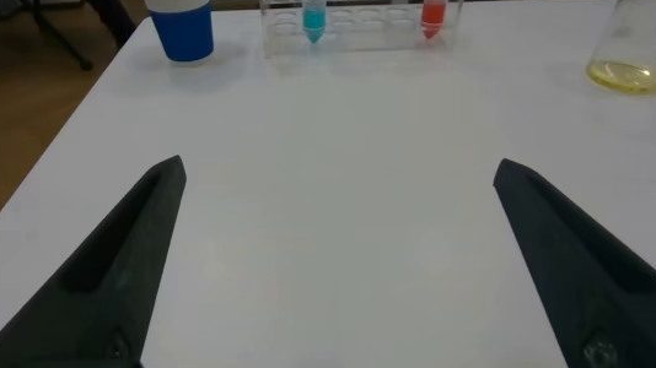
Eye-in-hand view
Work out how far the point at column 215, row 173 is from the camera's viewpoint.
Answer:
13 inches
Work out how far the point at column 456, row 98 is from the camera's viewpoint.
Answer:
17 inches
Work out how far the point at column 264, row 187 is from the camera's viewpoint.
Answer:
13 inches
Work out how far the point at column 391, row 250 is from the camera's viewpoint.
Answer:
11 inches
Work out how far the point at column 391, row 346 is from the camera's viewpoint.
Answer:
9 inches
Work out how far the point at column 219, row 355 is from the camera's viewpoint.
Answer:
9 inches
